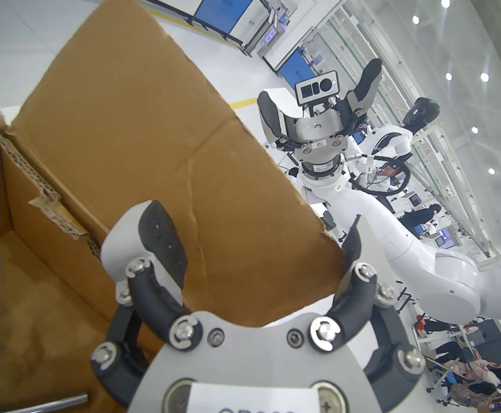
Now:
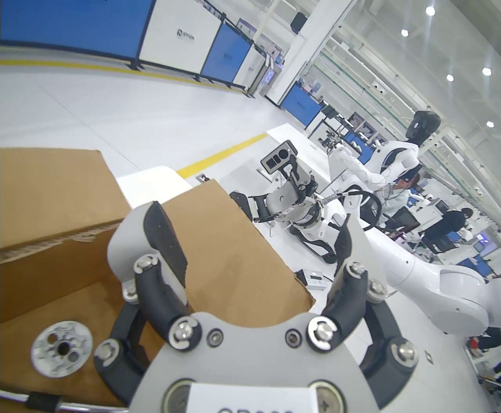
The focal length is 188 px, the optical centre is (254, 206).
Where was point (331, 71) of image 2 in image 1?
[335, 45]
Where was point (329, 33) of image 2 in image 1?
[340, 2]
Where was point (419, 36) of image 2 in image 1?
[430, 26]
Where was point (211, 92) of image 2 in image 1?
[205, 40]
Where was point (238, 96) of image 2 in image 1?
[234, 50]
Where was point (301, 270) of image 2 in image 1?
hidden
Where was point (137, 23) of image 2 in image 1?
out of view
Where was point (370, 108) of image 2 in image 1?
hidden
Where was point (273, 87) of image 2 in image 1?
[272, 49]
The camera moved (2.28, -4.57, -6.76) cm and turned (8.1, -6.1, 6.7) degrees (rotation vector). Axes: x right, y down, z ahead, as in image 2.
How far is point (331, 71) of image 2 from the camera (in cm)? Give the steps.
In image 1: (335, 45)
Lens distortion: too large to triangulate
Depth ≈ 514.9 cm
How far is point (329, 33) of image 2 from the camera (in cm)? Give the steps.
In image 1: (340, 2)
Lens distortion: too large to triangulate
Depth ≈ 399.2 cm
